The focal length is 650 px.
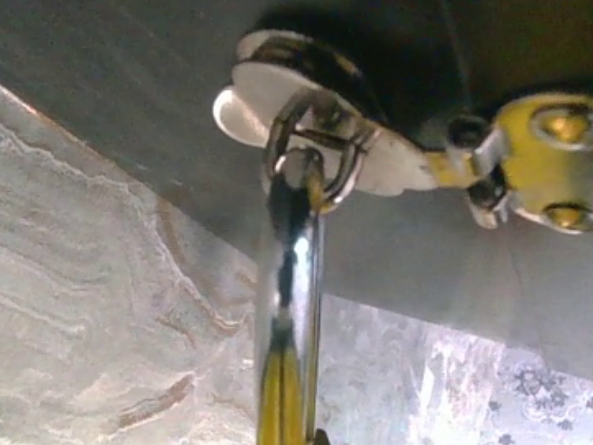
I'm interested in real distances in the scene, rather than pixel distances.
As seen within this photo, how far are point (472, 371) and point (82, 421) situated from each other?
0.372 metres

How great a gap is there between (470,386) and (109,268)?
387 mm

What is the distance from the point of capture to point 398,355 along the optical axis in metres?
0.291

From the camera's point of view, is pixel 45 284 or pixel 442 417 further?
pixel 442 417

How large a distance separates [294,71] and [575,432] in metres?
0.625

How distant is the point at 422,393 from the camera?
0.341 m

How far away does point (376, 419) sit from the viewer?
283 mm

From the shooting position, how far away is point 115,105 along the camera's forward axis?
3.35 inches

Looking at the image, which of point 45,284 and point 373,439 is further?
point 373,439

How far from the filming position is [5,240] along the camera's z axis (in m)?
0.097

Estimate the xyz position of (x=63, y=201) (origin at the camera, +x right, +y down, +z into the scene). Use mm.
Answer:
(-39, -4, 106)

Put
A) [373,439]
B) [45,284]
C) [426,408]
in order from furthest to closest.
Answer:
[426,408], [373,439], [45,284]

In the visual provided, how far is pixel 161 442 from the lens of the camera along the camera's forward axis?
0.144 metres

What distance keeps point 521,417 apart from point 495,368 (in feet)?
0.371

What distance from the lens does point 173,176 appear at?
0.364ft

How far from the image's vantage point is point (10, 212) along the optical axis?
3.84 inches

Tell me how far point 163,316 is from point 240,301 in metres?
0.030

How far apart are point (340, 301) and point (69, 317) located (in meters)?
0.121

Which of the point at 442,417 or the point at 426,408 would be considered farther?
the point at 442,417

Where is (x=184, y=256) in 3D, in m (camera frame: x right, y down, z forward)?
(-0.024, 0.008, 0.138)

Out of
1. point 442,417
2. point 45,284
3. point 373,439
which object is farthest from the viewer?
point 442,417

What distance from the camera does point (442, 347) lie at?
0.361 m

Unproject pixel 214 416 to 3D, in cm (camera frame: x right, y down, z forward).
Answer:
(-2.1, 4.9, 16.2)
